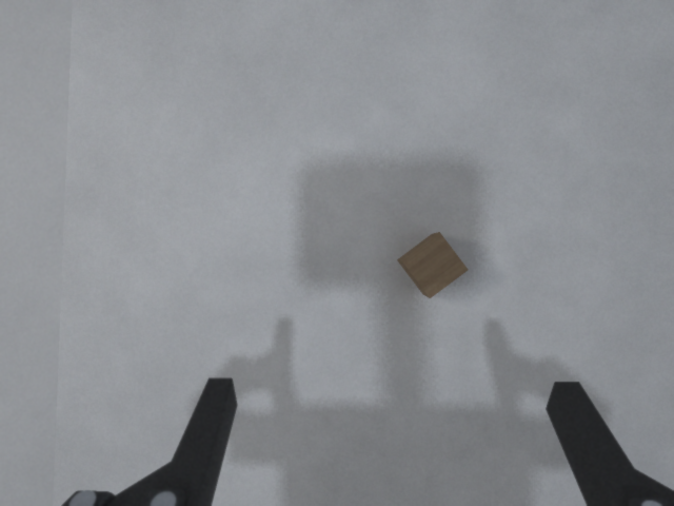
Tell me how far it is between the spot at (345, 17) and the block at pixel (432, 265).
130 millimetres.

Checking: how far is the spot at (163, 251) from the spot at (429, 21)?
174 millimetres.

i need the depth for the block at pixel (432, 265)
212 millimetres.

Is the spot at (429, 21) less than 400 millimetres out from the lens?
Yep.

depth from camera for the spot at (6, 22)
241 millimetres.

